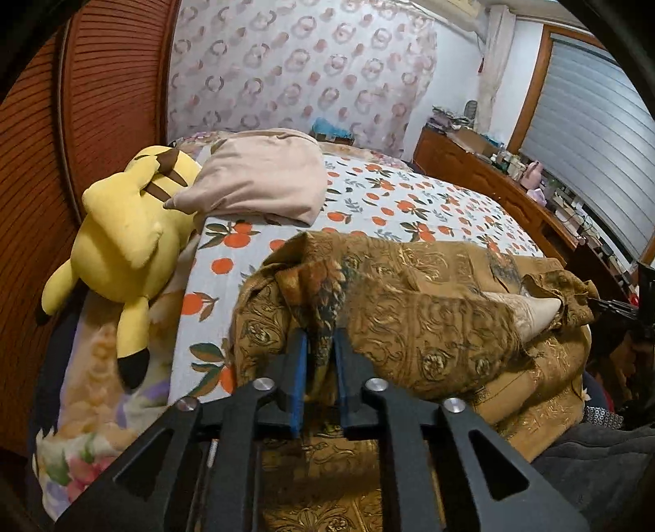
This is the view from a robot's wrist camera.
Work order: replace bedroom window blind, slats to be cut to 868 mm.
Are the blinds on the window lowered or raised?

Lowered

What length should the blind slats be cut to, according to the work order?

The slats should be cut to 868 mm.

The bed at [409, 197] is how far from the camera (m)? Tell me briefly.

0.385 m, roughly.

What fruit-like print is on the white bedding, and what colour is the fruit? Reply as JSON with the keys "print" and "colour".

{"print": "round fruit with leaves", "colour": "orange"}

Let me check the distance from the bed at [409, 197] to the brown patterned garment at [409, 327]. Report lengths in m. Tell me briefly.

Somewhere around 0.309 m.

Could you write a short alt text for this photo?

A black gripper reaches toward a brown patterned garment on a bed, with a yellow plush toy lying to the left.

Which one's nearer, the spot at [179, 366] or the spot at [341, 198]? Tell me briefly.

It looks like the spot at [179, 366] is nearer.

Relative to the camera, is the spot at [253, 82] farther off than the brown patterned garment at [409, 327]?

Yep.

